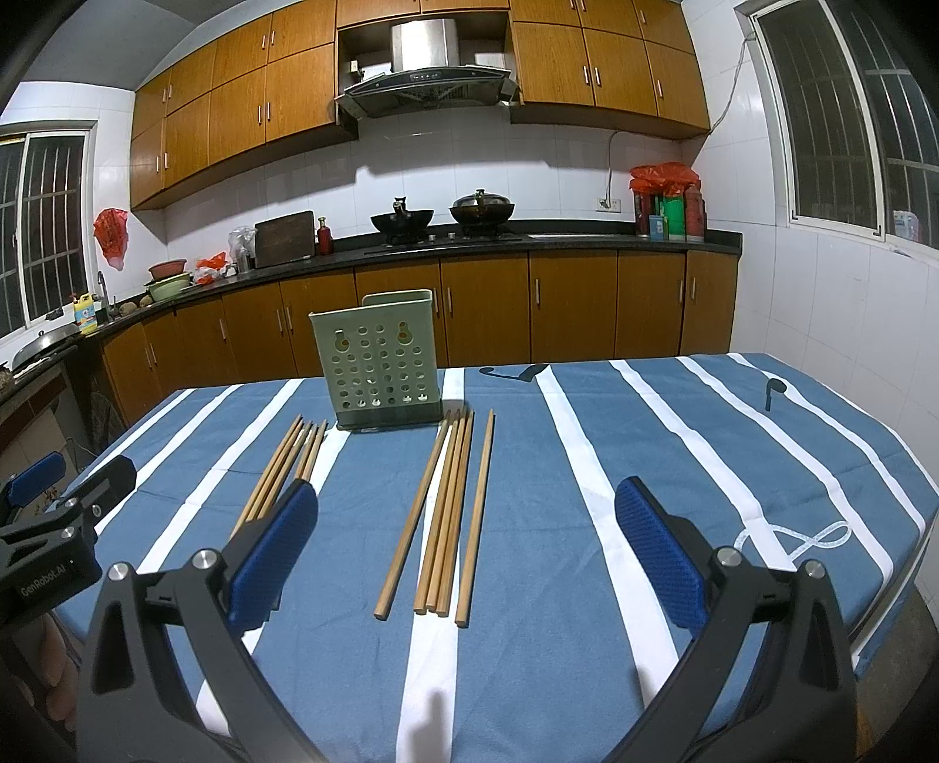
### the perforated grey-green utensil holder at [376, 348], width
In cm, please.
12.9 cm

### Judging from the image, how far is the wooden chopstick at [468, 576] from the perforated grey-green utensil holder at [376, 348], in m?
0.253 m

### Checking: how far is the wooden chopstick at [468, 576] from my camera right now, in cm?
22.3 cm

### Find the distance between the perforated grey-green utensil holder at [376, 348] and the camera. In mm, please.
382 mm

